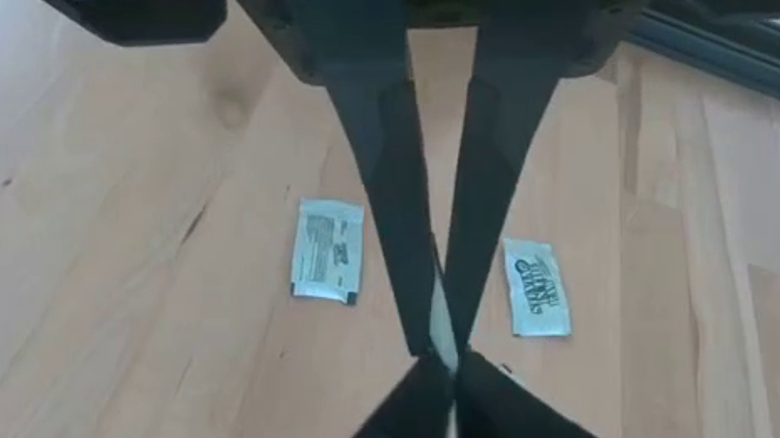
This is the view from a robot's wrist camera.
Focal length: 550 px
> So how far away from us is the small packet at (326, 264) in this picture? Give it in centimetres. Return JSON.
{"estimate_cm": 28.3}
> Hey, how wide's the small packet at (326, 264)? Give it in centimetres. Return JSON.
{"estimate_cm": 3.5}
